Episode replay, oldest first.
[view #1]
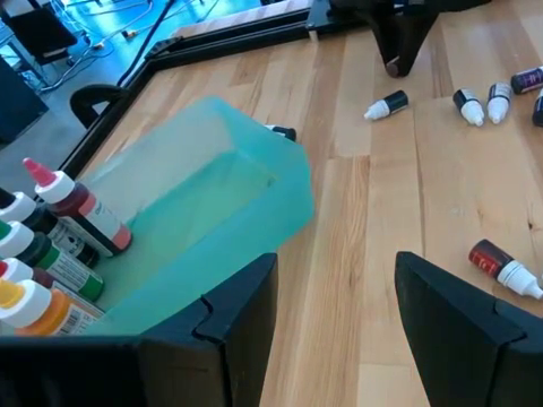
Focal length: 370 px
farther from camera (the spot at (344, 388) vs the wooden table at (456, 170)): The wooden table at (456, 170)
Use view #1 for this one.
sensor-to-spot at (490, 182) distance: 29 centimeters
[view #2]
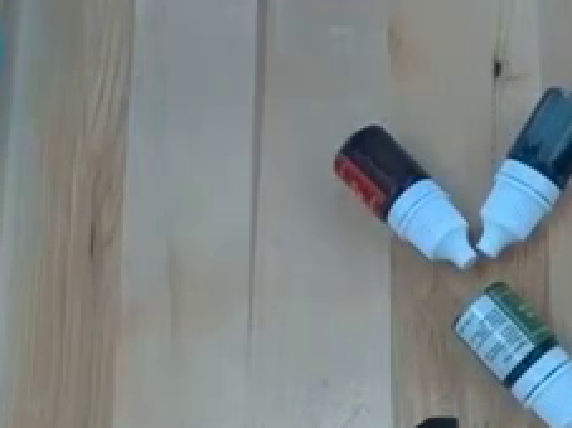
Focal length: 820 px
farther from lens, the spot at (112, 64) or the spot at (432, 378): The spot at (112, 64)
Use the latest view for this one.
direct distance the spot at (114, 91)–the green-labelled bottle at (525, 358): 17 centimeters
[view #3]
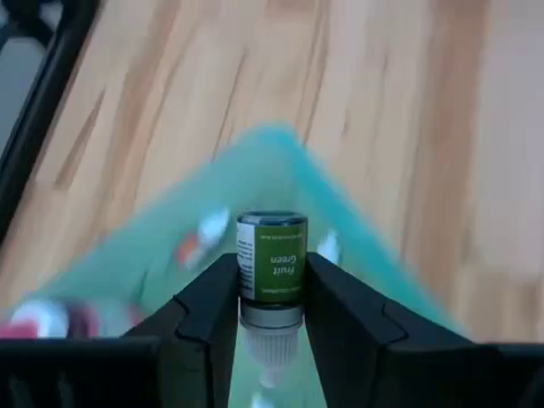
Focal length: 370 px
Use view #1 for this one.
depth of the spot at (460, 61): 41 centimeters
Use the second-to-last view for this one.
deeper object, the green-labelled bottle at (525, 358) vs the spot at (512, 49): The spot at (512, 49)
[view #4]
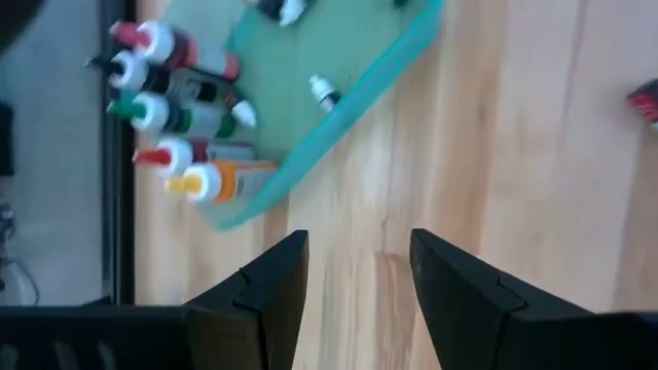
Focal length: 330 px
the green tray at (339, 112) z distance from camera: 25 centimeters
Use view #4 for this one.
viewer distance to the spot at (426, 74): 27 centimeters
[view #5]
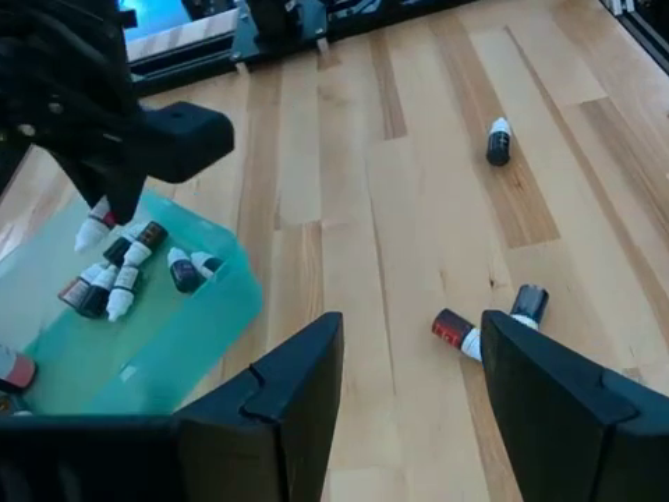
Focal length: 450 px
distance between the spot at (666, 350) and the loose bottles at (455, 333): 12 centimeters
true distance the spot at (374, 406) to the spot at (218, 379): 12 centimeters
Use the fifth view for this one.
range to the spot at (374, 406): 28 centimeters
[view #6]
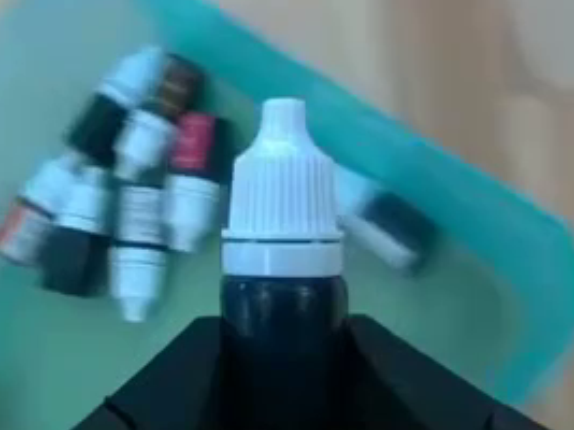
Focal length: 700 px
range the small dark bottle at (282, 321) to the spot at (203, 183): 15 centimeters
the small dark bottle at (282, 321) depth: 9 centimeters
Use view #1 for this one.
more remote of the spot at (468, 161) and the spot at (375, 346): The spot at (468, 161)
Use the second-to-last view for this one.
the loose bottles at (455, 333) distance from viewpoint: 27 centimeters
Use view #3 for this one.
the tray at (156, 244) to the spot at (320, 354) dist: 21 centimeters
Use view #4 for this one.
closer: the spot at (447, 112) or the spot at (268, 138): The spot at (447, 112)
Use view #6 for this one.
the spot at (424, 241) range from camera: 22 centimeters
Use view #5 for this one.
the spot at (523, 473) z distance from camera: 8 centimeters
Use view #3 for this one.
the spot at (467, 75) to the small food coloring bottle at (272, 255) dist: 26 centimeters
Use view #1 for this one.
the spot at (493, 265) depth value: 23 centimeters
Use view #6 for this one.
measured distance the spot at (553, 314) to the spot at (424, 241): 4 centimeters
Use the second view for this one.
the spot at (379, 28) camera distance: 26 centimeters
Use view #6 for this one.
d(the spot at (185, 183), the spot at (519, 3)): 13 centimeters
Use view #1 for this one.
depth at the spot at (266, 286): 9 centimeters
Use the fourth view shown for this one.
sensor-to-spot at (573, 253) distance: 24 centimeters
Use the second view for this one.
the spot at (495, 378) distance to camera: 22 centimeters
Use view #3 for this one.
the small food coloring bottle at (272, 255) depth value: 9 centimeters
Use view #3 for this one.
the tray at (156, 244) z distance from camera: 28 centimeters
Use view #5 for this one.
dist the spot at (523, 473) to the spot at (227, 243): 27 centimeters
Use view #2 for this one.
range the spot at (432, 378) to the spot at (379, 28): 11 centimeters
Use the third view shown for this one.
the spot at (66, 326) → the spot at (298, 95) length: 23 centimeters
